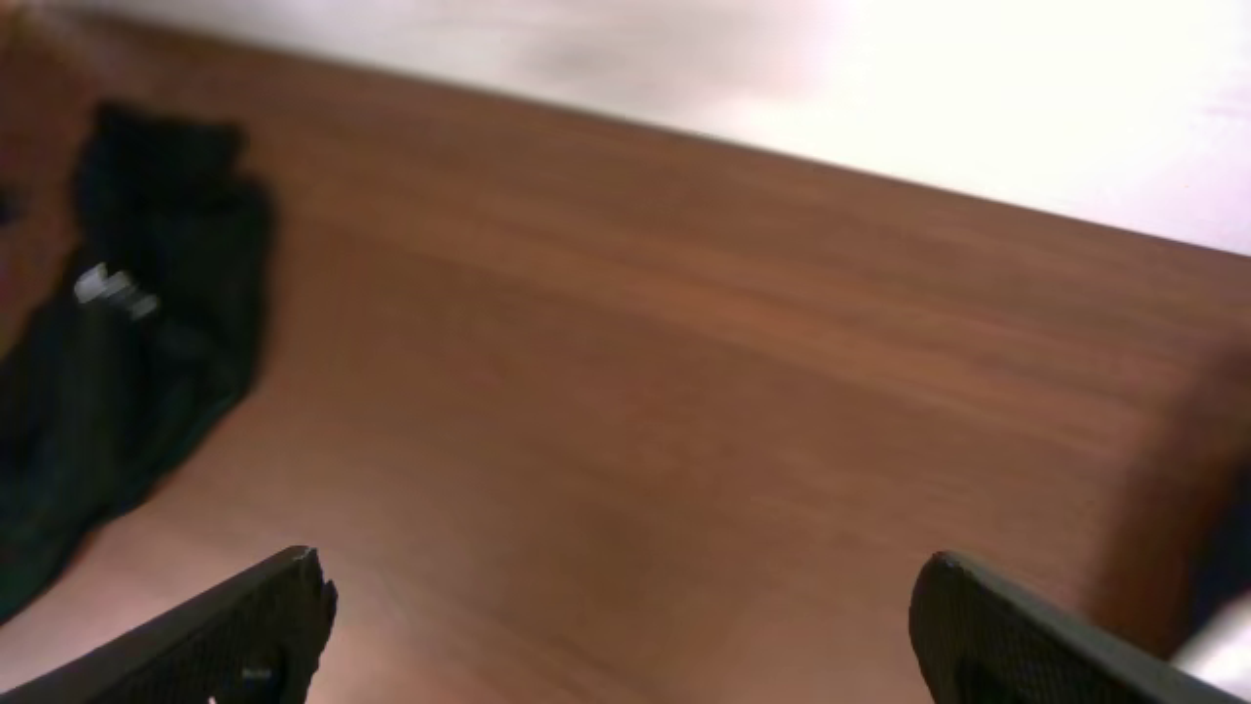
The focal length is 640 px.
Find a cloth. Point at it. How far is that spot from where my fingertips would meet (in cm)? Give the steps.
Where the fingertips would meet: pixel (618, 583), depth ≈ 9.5 cm
Cloth: pixel (128, 368), depth ≈ 48.0 cm
Forward = object depth - fingertip depth = 48.0 - 9.5 = 38.5 cm
Right of the fingertips ≈ -37.6 cm
Down from the fingertips ≈ -2.1 cm
Distance = √(forward² + right² + down²) = √(38.5² + (-37.6)² + (-2.1)²) = 53.9 cm
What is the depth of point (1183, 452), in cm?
36.7
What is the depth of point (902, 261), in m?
0.431
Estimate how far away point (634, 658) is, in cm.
39.7
